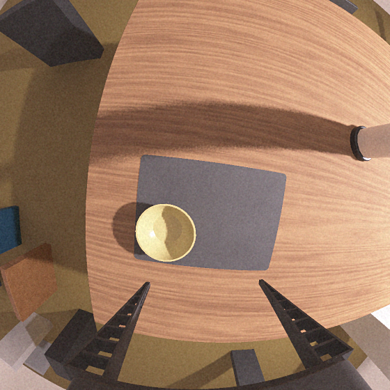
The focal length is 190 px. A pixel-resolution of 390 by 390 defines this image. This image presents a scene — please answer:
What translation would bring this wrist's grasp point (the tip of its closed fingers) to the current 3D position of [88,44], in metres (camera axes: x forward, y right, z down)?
(0.749, -0.803, -1.203)

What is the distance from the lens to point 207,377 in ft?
4.983

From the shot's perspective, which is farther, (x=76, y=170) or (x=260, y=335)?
(x=76, y=170)

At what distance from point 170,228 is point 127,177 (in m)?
0.124

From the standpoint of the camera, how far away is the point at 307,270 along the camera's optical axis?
1.195 ft

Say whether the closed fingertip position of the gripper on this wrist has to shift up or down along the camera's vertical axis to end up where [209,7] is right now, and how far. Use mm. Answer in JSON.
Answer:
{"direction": "up", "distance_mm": 537}

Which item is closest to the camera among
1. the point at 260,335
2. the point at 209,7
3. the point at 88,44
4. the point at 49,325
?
the point at 209,7

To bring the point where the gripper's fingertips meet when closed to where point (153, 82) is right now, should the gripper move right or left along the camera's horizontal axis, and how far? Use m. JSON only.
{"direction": "left", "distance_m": 0.091}

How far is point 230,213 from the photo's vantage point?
1.130 feet

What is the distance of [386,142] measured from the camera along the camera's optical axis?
22.3cm

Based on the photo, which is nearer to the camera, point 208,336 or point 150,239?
point 150,239

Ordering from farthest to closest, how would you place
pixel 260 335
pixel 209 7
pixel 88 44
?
pixel 88 44
pixel 260 335
pixel 209 7

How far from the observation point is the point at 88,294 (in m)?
1.357

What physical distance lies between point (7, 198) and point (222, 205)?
2188 millimetres

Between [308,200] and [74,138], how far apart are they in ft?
5.035

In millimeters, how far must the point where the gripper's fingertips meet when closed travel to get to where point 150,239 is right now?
196

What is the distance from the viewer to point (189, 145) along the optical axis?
1.085 ft

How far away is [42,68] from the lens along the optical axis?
1.114 meters

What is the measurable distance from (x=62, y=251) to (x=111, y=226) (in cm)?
144.9

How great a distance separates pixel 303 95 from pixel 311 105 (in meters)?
0.028

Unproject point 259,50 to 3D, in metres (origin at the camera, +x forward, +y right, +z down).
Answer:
(0.309, 0.141, -0.316)

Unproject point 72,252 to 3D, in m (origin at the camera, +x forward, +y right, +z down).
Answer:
(1.310, -1.039, 0.488)

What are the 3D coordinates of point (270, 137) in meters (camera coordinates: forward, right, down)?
(0.331, 0.146, -0.112)

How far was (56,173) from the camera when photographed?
48.68 inches

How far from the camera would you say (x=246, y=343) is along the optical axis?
1448mm

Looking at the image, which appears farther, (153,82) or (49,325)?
(49,325)

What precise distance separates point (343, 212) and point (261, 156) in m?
0.257
